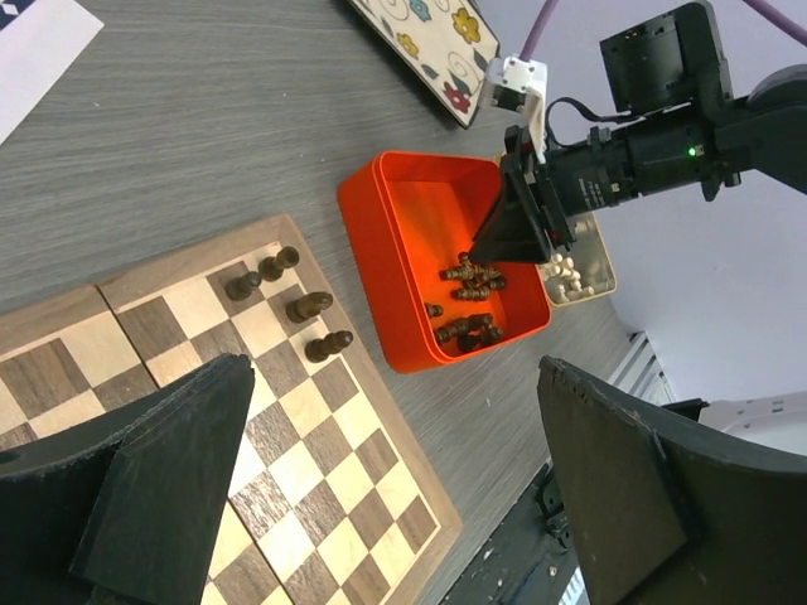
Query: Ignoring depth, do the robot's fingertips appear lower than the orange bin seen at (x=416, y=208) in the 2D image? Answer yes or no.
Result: Yes
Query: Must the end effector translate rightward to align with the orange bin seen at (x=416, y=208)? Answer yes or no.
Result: Yes
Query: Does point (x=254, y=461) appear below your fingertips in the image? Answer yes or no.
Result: Yes
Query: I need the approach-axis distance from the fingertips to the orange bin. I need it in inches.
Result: 12.3 inches
